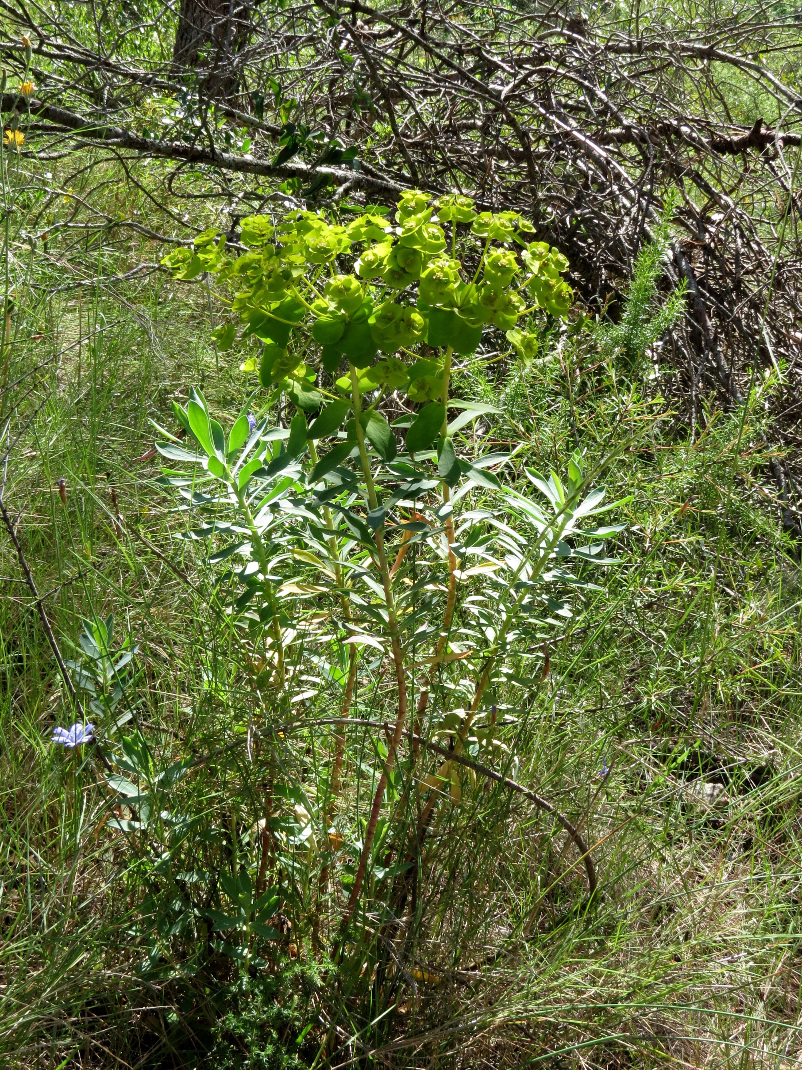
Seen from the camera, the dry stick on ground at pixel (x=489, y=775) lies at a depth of 818 millimetres.
